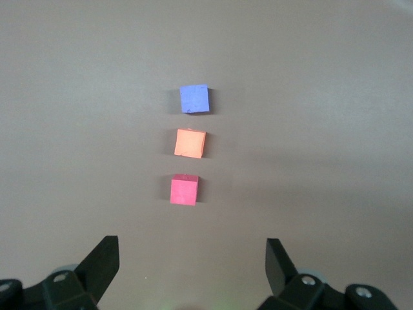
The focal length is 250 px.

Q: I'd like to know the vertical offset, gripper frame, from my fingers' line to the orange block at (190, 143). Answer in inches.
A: Offset is 2.3 inches up.
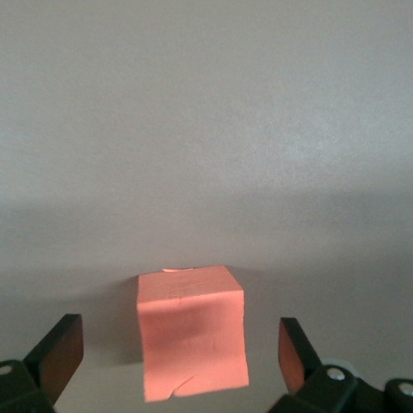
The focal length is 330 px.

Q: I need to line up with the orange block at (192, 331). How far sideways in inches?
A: Just about 0.2 inches right.
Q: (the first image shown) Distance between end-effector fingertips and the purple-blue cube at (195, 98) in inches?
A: I estimate 17.4 inches.
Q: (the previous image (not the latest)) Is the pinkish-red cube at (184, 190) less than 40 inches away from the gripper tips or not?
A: Yep.
